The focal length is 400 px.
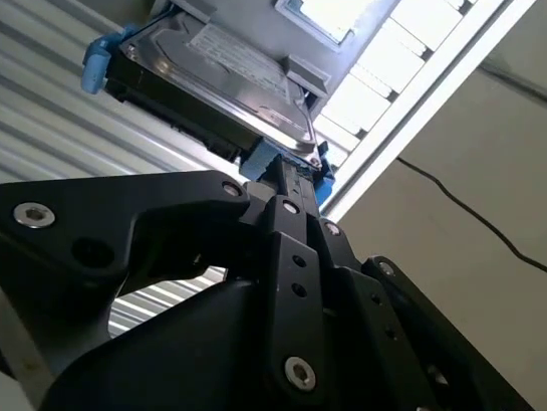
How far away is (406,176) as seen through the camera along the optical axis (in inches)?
49.41

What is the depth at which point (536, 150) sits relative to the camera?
3.950 feet

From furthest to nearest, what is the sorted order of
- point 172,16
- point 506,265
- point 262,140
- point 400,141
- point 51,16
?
point 506,265
point 400,141
point 51,16
point 172,16
point 262,140

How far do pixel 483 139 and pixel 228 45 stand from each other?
1.155m

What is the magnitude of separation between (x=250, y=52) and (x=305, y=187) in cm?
14.8

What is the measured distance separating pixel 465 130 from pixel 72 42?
3.728ft

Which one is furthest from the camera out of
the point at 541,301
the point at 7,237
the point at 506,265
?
the point at 541,301

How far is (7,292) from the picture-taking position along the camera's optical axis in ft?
0.226

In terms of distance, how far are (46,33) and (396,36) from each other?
26.2 cm

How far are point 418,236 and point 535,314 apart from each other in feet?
2.306

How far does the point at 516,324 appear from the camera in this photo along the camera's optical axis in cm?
166.1

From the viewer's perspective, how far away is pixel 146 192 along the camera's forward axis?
9.4 centimetres

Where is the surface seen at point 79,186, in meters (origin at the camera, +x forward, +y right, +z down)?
(0.085, -0.041, -0.004)

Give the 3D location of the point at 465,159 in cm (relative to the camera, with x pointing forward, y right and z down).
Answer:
(122.2, 59.3, -14.3)

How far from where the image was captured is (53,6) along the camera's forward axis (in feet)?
0.917

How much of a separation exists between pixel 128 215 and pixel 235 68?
14.2 centimetres

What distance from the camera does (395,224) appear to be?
136.0 centimetres

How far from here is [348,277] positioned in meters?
0.099

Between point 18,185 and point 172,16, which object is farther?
point 172,16

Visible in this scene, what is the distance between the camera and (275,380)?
62 mm

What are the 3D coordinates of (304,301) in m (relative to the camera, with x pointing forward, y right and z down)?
(0.082, 0.006, 0.020)

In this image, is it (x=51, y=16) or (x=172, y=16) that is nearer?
(x=172, y=16)

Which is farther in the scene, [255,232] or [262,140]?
[262,140]
